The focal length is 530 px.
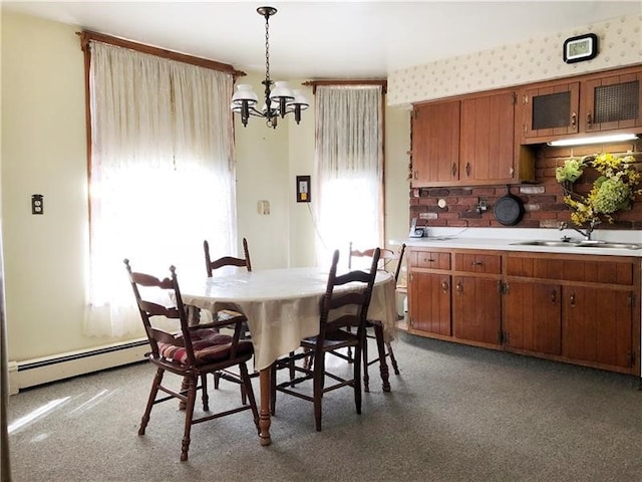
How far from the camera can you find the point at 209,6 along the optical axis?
338cm

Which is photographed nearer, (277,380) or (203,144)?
(277,380)

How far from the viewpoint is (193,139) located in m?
4.43

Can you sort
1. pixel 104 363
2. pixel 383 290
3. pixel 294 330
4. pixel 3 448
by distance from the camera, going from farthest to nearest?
1. pixel 104 363
2. pixel 383 290
3. pixel 294 330
4. pixel 3 448

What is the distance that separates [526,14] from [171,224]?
301 centimetres

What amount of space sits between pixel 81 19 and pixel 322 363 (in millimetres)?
2792

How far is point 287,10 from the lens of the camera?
3.43 m

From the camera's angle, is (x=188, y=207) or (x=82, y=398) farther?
(x=188, y=207)

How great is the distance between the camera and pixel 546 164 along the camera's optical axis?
4383mm

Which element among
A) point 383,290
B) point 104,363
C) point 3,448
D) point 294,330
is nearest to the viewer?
point 3,448

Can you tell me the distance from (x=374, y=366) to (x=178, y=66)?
9.31 ft

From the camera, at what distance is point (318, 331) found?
2.85 meters

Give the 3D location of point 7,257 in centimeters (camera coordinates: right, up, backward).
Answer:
(-206, -11, -351)

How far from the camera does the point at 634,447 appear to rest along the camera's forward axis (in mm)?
2652

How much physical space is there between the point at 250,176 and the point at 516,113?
238 cm

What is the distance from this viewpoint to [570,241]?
13.8 feet

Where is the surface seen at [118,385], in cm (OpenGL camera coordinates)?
(-138, -98, -364)

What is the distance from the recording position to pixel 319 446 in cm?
271

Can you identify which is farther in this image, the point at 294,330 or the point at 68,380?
the point at 68,380

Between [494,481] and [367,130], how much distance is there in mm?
3543

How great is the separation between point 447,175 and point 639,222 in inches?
58.9

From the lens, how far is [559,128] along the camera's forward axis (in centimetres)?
399

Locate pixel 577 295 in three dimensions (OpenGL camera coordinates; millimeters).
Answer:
(1767, -377, -3686)
